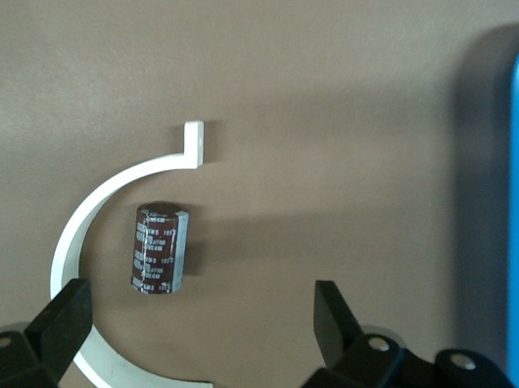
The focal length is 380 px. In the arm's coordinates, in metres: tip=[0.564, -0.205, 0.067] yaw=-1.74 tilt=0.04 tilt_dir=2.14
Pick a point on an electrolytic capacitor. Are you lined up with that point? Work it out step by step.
Electrolytic capacitor: at (160, 248)
Where the gripper would land: (213, 244)
Gap right in the image ≈ -0.027 m
Gap up in the image ≈ 0.008 m
Image right, in the arm's axes = (cos(yaw), sin(yaw)) = (cos(-1.74), sin(-1.74)) = (-0.168, -0.986)
Image up, in the arm's axes = (-sin(yaw), cos(yaw)) = (0.986, -0.168)
Move = gap right * image right + gap up * image up = -0.027 * (-0.168, -0.986) + 0.008 * (0.986, -0.168) = (0.012, 0.025) m
Target = tip + move = (0.564, -0.205) + (0.012, 0.025) = (0.576, -0.180) m
Distance to move = sqrt(0.012^2 + 0.025^2) = 0.028 m
Lined up (within 0.02 m)? 0.028 >= 0.02, so no
